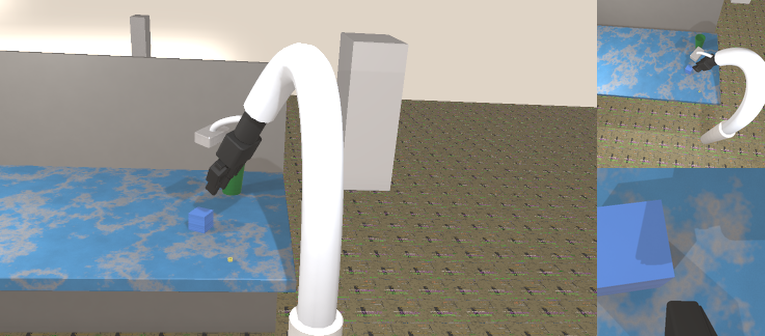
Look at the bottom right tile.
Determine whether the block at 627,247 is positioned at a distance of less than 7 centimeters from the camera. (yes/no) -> No.
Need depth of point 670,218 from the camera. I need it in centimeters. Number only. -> 23.5
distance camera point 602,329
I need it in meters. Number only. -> 0.210
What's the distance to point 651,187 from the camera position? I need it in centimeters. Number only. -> 23.7
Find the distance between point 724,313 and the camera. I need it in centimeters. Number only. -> 23.0
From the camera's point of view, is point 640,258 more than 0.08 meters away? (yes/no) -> Yes.
